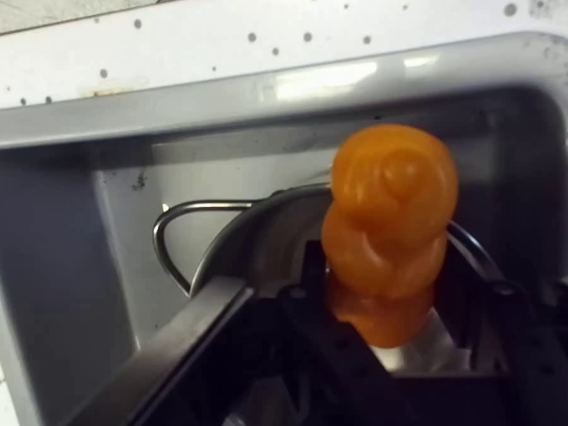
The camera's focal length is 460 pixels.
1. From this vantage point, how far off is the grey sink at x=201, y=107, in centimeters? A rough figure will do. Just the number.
16
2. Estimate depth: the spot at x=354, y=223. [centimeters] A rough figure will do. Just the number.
12
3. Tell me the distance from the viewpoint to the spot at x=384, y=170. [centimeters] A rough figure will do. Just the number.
11
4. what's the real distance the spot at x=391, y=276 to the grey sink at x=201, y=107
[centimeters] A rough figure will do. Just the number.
9
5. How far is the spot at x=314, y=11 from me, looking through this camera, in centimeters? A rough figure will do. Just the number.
15
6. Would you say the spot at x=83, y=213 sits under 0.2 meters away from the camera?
nope
